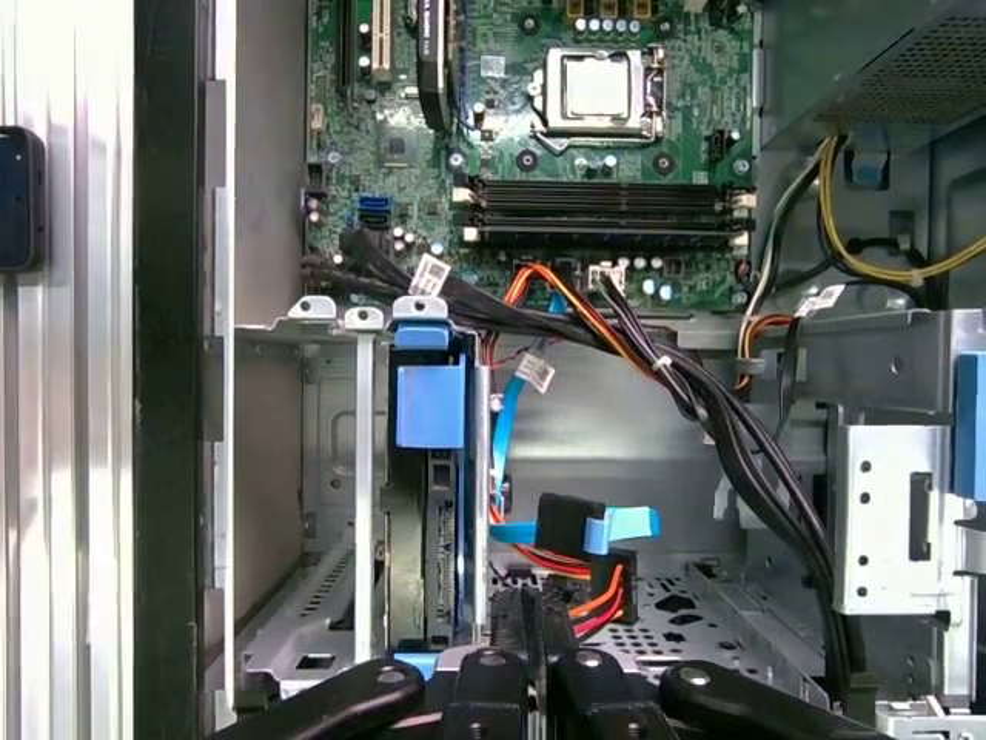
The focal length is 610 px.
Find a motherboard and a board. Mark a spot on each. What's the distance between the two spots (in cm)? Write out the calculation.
Motherboard: at (566, 134), depth ≈ 32.8 cm
Board: at (372, 142), depth ≈ 32.9 cm
Offset in the image plane ≈ 10.5 cm
Depth offset = 32.9 − 32.8 = 0.1 cm
Straight-line distance = √(offset in the image plane² + depth offset²) = √(10.5² + 0.1²) = 10.5 cm
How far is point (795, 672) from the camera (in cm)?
22.3
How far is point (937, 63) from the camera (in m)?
0.245
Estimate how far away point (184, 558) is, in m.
0.176
